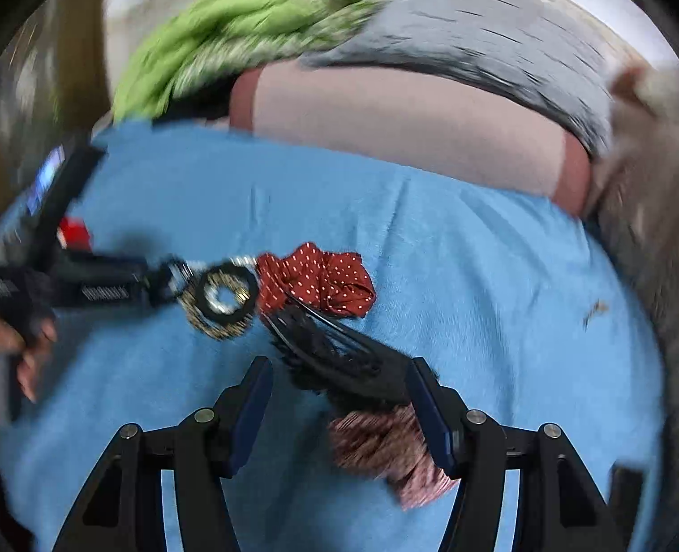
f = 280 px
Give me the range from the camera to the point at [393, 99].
41.8 centimeters

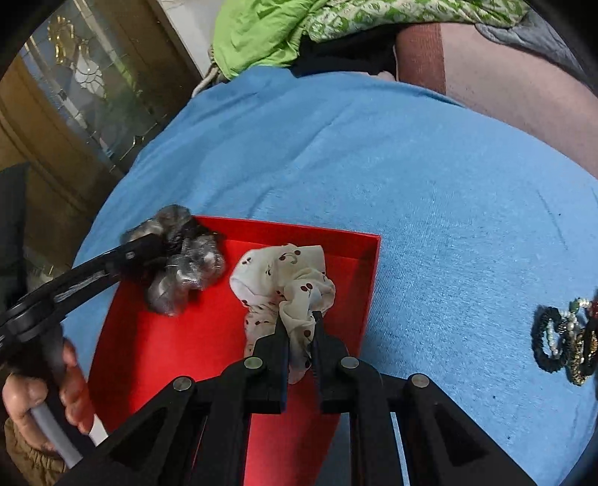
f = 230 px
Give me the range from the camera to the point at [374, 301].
15.8 centimeters

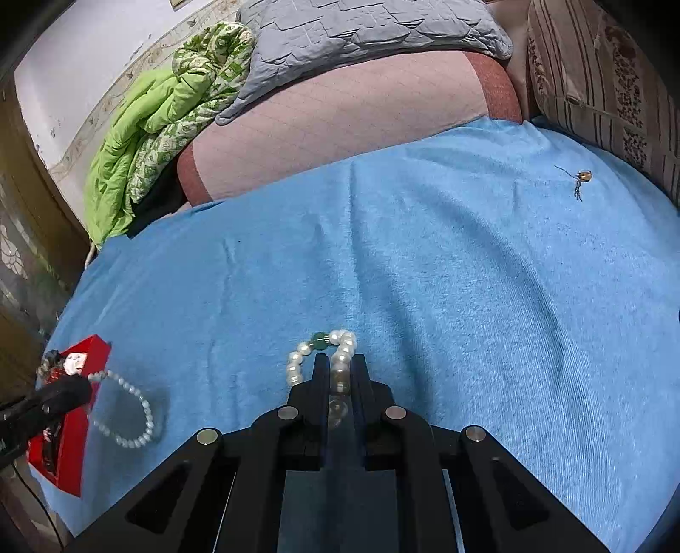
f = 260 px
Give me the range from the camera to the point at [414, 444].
6.3 centimeters

